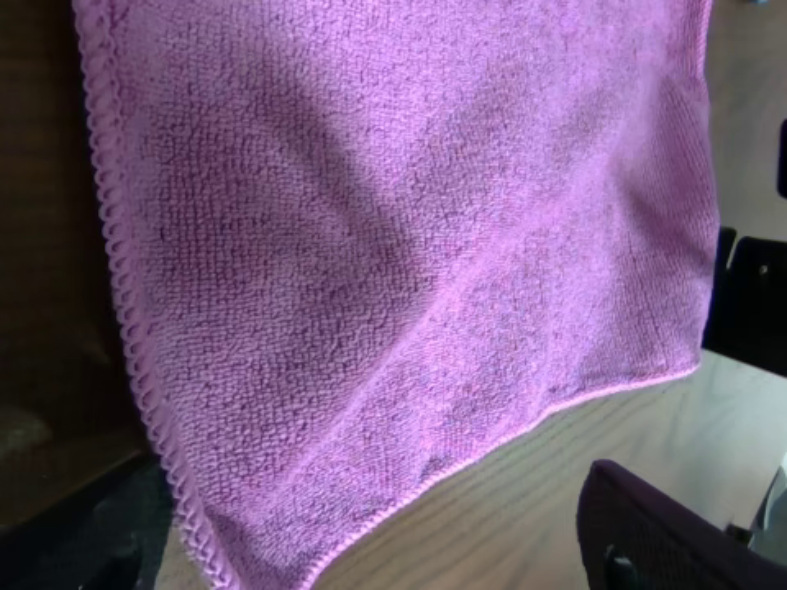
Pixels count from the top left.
please estimate depth for the purple cloth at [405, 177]
a) 84 mm
b) 141 mm
=> b) 141 mm
For alignment with the purple cloth, what lateral step should the arm take? Report lengths in mm.
=> right: 10 mm
